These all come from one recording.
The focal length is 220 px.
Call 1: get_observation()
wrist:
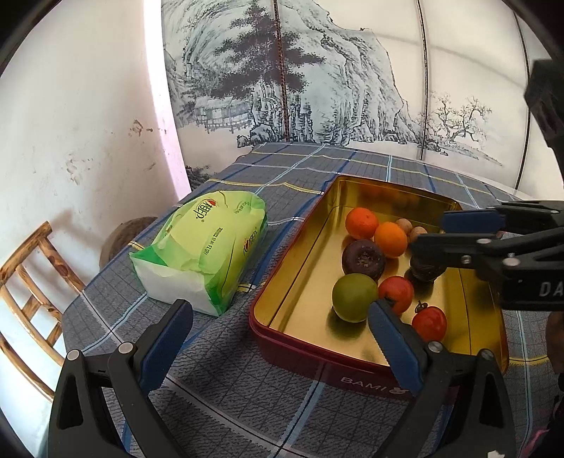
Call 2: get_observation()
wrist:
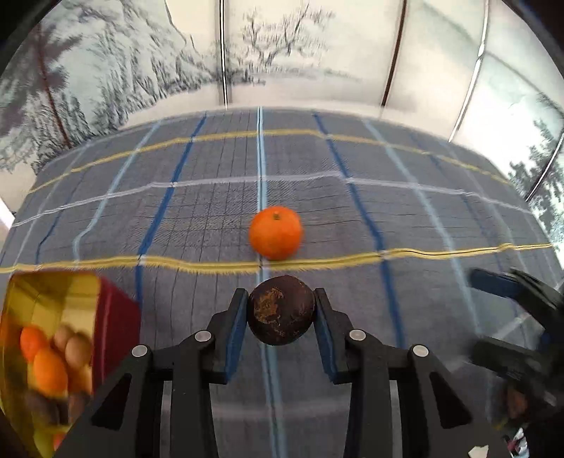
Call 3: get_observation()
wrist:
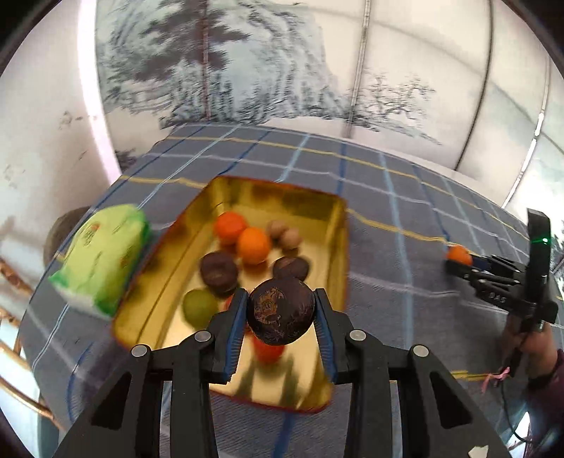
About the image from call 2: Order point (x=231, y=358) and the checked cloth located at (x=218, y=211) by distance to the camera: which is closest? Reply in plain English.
Should be point (x=231, y=358).
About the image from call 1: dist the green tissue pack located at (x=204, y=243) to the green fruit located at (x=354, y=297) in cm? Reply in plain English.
The distance is about 12.0 cm.
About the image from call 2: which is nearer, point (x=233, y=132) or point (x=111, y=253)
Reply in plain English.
Point (x=111, y=253) is nearer.
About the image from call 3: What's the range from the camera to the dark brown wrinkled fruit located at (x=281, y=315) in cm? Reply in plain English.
It's roughly 9.9 cm from the lens.
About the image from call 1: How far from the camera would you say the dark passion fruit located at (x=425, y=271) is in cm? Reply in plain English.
Roughly 16.8 cm.
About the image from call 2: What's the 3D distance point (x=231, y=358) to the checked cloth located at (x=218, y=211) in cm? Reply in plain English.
Straight line: 15.5 cm.
